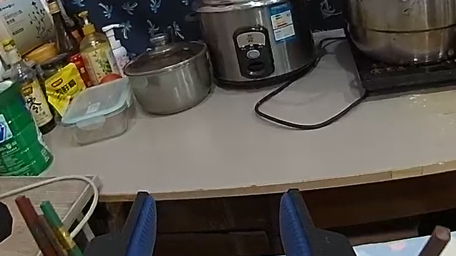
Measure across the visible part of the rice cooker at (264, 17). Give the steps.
Actual size ≈ 23.1 cm
Edges: (200, 24), (309, 13)
Size in the image = √((309 − 200)² + (24 − 13)²) = 110 px
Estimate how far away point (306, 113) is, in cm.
68.1
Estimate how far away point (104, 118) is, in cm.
74.7
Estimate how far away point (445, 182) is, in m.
0.58
